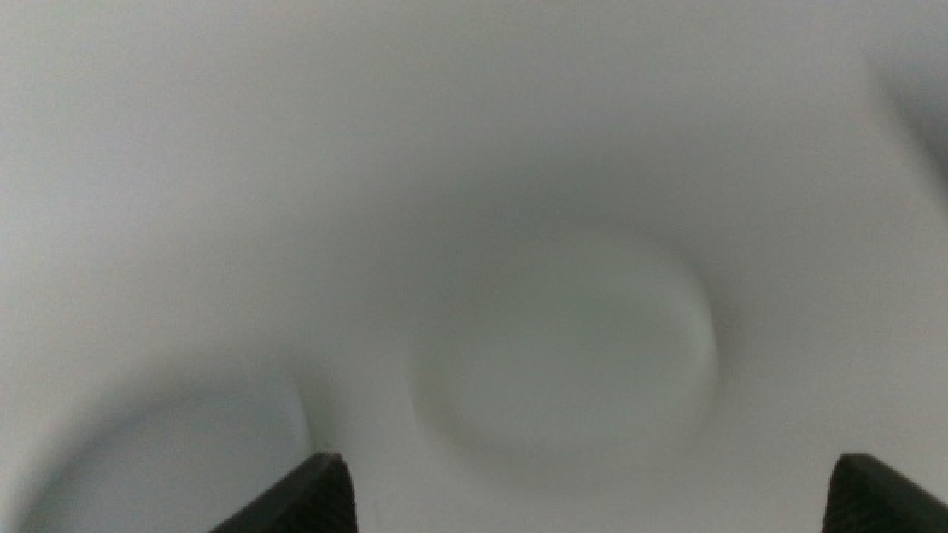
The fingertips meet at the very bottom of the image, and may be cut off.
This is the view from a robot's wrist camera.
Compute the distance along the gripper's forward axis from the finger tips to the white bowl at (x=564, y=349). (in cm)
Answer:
35.6 centimetres
